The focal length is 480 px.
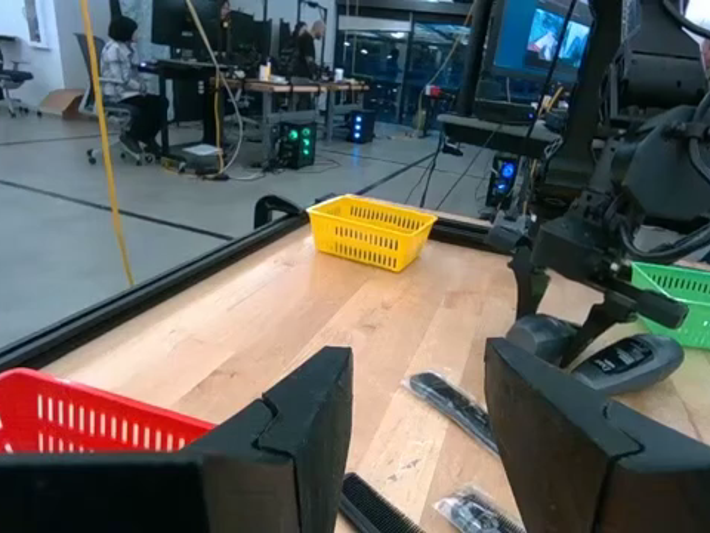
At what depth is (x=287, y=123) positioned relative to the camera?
3915 millimetres

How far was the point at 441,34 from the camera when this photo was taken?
164.95 inches

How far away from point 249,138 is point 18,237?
2112 mm

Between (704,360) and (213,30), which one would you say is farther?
(213,30)

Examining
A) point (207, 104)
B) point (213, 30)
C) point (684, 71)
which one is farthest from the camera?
point (207, 104)

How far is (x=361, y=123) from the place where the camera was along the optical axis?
4.442 m

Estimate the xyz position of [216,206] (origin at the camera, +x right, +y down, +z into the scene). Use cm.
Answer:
(-88.0, -38.1, 309.1)

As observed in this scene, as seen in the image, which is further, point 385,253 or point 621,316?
point 385,253

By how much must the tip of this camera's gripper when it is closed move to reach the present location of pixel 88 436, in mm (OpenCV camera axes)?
(-161, 73, 156)

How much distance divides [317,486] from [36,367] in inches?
15.26

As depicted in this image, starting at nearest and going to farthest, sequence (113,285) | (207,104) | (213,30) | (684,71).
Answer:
(684,71) → (113,285) → (213,30) → (207,104)

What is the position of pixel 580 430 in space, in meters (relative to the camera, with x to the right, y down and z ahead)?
(0.031, 0.023, 0.065)

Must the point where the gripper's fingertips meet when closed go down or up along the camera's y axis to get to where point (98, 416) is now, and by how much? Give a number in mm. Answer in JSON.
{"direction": "down", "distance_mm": 61}

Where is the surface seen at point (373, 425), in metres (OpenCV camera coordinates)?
(0.014, 0.116, 0.347)

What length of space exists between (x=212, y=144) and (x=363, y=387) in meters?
4.024

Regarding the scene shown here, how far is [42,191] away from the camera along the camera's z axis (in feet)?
10.137

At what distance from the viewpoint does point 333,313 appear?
49.9cm

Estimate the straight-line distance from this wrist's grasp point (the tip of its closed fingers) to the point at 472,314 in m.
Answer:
0.438

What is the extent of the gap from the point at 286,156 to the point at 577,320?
12.254 ft

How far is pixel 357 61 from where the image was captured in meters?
4.348

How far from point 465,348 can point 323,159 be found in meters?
4.458

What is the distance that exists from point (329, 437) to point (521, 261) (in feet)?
1.340

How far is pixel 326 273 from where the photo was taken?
598mm

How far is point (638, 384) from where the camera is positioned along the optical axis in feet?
1.307

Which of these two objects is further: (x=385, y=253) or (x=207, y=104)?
(x=207, y=104)

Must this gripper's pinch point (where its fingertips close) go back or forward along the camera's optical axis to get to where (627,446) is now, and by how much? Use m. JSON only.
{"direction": "back", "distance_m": 0.050}

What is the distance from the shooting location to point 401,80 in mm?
4365
